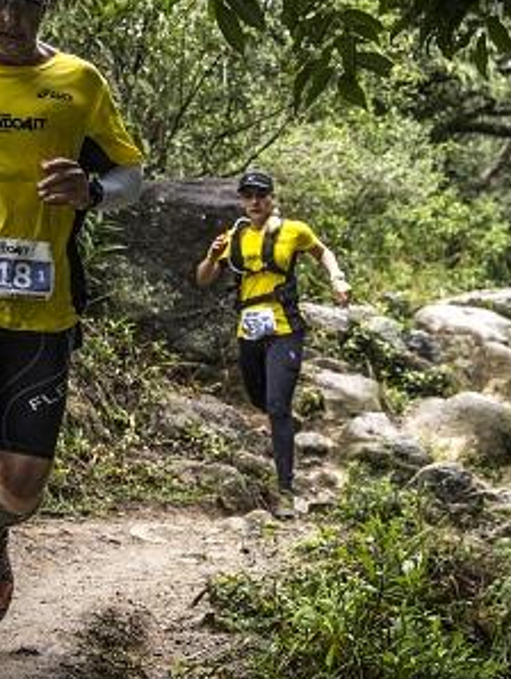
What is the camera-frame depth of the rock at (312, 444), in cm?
1082.4
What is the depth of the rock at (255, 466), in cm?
961.7
